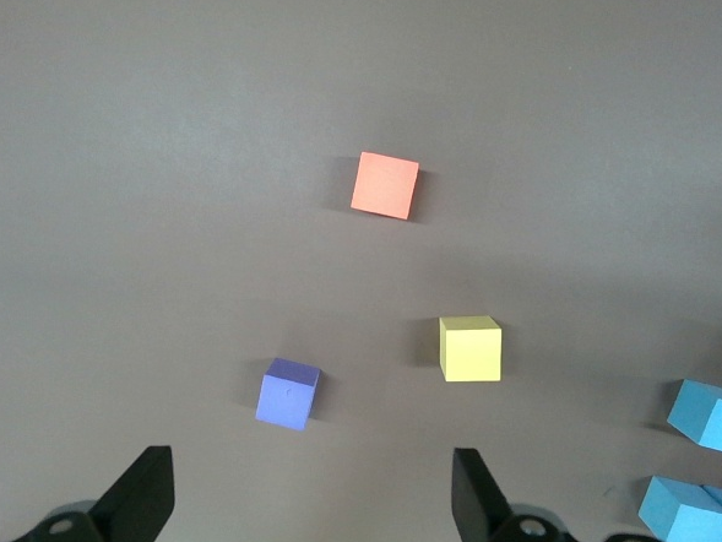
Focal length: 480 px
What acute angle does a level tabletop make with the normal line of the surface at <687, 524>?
90°
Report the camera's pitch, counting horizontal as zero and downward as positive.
81°
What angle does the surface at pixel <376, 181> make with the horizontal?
1°
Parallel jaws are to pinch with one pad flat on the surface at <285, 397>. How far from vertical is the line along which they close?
0°
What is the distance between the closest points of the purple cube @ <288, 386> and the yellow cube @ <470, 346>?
14.6 centimetres
